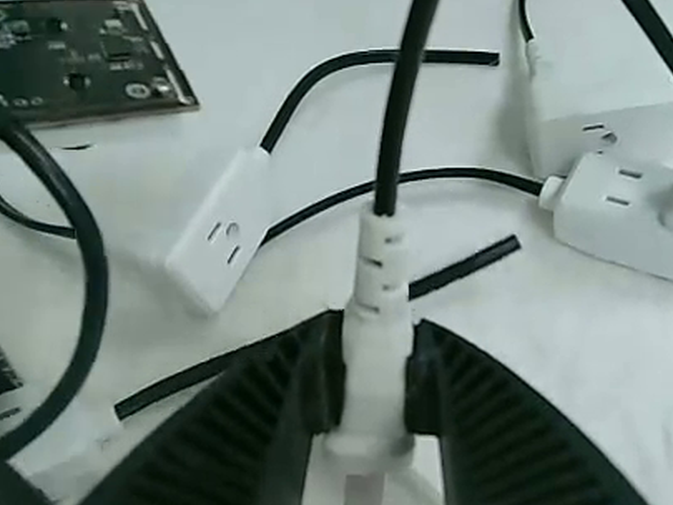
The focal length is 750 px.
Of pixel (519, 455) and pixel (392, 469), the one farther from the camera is pixel (392, 469).
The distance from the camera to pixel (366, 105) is twenty-eight centimetres.
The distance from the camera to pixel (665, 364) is twenty centimetres.
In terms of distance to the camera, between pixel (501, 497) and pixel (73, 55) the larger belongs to pixel (73, 55).
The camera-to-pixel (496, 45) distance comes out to twenty-nine centimetres.
